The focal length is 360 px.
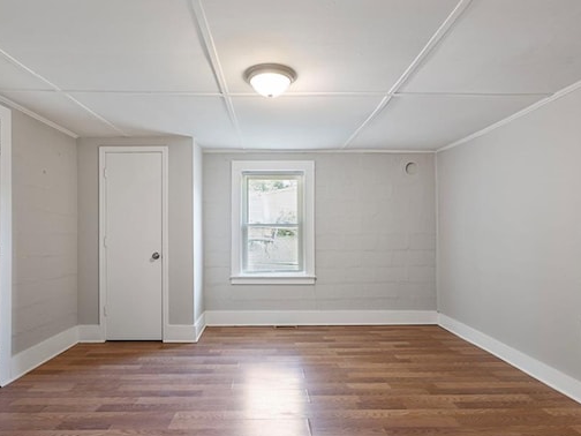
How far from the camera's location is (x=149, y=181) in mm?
3937

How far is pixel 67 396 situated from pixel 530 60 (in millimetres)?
3842

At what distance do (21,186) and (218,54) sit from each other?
218 centimetres

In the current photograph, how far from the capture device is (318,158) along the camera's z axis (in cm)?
472

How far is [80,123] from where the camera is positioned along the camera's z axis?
11.2 feet

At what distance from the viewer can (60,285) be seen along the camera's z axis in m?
3.54

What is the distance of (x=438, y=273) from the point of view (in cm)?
473

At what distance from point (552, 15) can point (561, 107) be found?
1.30 m

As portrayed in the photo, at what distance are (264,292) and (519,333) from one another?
270 centimetres

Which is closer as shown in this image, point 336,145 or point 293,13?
point 293,13

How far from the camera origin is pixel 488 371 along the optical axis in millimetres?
3158

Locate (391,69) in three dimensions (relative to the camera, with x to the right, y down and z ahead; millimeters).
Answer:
(631, -934, 2344)

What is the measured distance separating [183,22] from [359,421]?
2.50 metres

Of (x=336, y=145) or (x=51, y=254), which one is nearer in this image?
(x=51, y=254)

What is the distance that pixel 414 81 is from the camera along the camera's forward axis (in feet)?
8.34

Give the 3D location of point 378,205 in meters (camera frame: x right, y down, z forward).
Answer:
(1.13, -0.15, 4.76)

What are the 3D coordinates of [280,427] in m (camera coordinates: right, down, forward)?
(-0.06, 1.29, 2.20)

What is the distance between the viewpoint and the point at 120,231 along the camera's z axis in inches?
154

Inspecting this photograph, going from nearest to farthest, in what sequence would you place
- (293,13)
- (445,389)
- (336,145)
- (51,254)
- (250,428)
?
(293,13)
(250,428)
(445,389)
(51,254)
(336,145)

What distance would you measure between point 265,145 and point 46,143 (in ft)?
7.47

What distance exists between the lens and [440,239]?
15.4 feet

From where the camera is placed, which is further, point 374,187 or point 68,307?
point 374,187

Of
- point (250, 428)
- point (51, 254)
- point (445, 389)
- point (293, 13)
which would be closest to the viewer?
point (293, 13)
